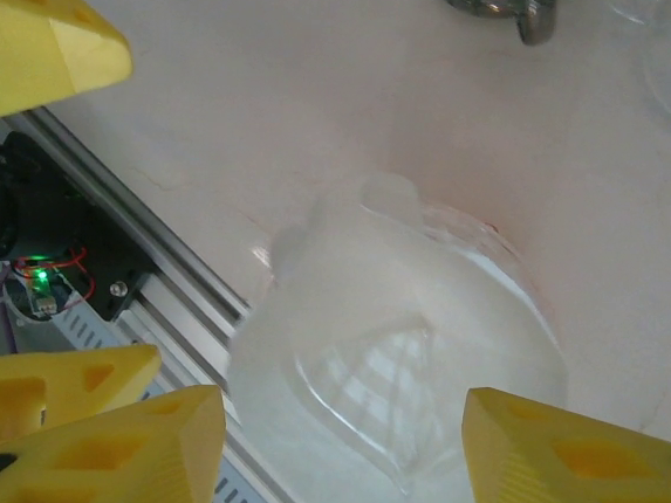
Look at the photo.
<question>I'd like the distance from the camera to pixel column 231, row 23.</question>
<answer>I'd say 0.353 m.</answer>
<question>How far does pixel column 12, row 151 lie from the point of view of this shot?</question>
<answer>Maybe 0.413 m.</answer>
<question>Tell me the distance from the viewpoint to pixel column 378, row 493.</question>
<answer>Pixel column 378, row 493 sits about 0.154 m away.</answer>
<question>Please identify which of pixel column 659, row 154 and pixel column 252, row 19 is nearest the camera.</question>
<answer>Pixel column 659, row 154 is nearer the lens.</answer>
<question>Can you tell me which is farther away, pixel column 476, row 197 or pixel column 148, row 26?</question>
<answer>Probably pixel column 148, row 26.</answer>
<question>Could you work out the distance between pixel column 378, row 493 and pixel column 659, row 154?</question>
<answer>It comes to 0.249 m.</answer>
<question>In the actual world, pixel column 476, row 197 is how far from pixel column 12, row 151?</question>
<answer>Looks like 0.405 m.</answer>
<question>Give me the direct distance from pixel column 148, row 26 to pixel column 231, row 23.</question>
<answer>Somewhere around 0.080 m.</answer>
